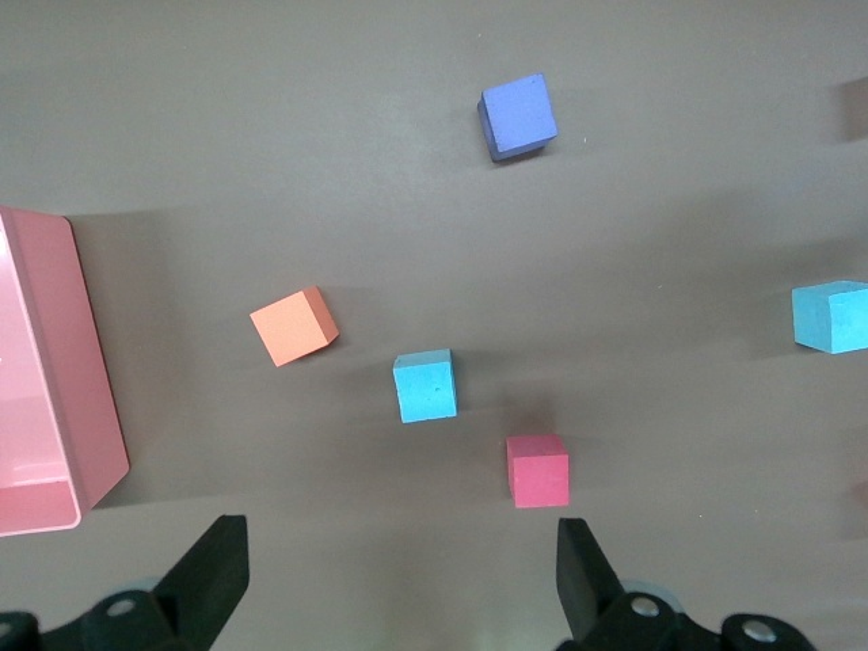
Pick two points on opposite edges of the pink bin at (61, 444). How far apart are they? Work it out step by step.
True size ≈ 32.1 cm
Edge pixels: (64, 219), (64, 528)
Size in pixels = 528 - 219 = 309 px
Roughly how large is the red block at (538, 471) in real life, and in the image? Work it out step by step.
True size ≈ 7.6 cm
Edge pixels: (536, 436), (541, 506)
Size in pixels = sqrt((541 - 536)^2 + (506 - 436)^2) = 70 px
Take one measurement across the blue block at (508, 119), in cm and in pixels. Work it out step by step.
True size ≈ 6.5 cm
Edge pixels: (483, 127), (551, 107)
Size in pixels = sqrt((551 - 483)^2 + (127 - 107)^2) = 71 px
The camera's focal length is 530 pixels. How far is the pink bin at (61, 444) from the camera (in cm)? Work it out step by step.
Depth = focal length * true size / size in pixels = 530 * 32.1 / 309 = 55.1 cm
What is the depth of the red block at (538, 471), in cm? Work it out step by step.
Depth = focal length * true size / size in pixels = 530 * 7.6 / 70 = 57.5 cm
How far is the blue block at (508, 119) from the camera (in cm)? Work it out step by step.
Depth = focal length * true size / size in pixels = 530 * 6.5 / 71 = 48.5 cm
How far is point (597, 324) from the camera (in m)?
0.59
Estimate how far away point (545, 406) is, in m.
0.61
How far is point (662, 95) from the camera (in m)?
0.54
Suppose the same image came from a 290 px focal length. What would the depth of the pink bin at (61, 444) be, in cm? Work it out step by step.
Depth = focal length * true size / size in pixels = 290 * 32.1 / 309 = 30.1 cm
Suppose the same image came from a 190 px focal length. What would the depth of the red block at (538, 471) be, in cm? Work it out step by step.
Depth = focal length * true size / size in pixels = 190 * 7.6 / 70 = 20.6 cm
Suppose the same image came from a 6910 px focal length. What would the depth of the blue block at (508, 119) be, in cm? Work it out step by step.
Depth = focal length * true size / size in pixels = 6910 * 6.5 / 71 = 632.6 cm
